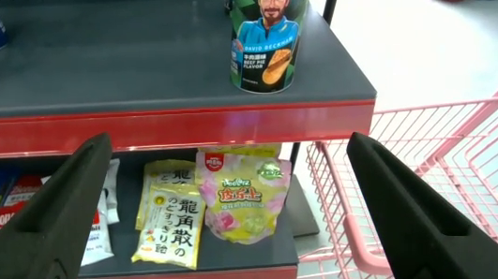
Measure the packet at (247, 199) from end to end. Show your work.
Actual size ~ 15.6 cm
Opposite edges: (201, 195), (283, 203)
Size in pixels = sqrt((283 - 201)**2 + (203 - 195)**2) = 82 px
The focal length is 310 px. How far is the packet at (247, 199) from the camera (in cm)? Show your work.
Distance from the camera = focal length * actual size / size in pixels = 310 * 15.6 / 82 = 59.0 cm
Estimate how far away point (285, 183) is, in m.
0.555
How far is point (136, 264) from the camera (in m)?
0.633
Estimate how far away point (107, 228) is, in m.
0.666
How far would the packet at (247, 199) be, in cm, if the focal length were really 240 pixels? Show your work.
Distance from the camera = focal length * actual size / size in pixels = 240 * 15.6 / 82 = 45.7 cm
